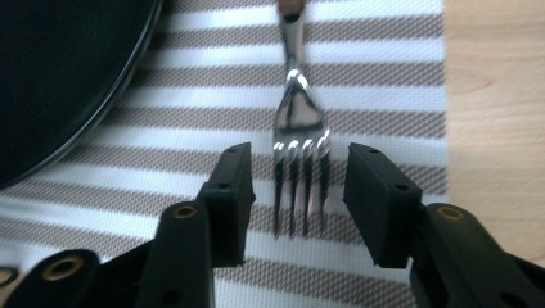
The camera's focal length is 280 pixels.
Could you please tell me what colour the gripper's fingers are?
Black.
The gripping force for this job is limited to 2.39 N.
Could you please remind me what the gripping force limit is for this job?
The gripping force limit for this job is 2.39 N.
distance the steel fork @ column 298, row 146 and the black plate @ column 66, row 77
Give it in centimetres. No need to be exact. Number only.
14
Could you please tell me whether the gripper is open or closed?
It is open.
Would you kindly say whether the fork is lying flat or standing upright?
Lying flat.
Calculate the distance from point column 383, row 25 to the striped placemat @ column 387, row 90. Give it in centimetres. No need to be exact. Number only.
3
